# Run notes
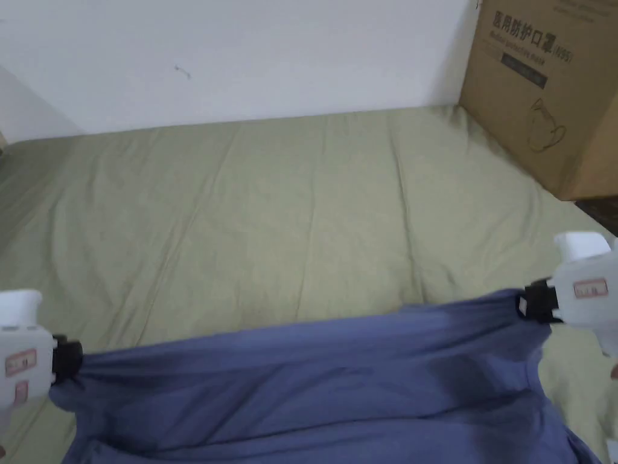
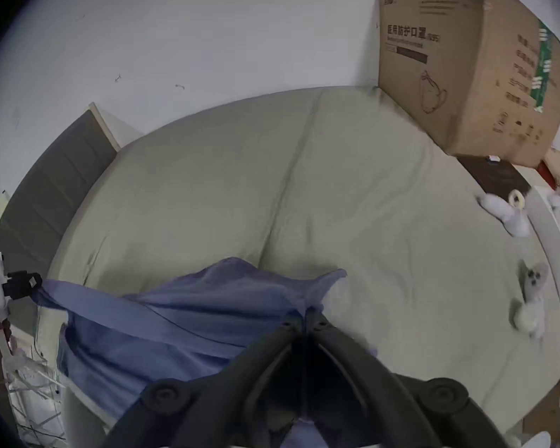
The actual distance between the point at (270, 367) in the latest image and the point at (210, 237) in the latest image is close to 30.2 centimeters.
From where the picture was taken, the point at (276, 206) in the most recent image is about 35.0 centimeters away.
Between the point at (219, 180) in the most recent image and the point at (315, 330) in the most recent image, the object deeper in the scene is the point at (219, 180) in the most recent image.
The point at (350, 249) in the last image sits 27.3 centimeters from the camera.
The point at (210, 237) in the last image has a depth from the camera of 33.9 centimeters.
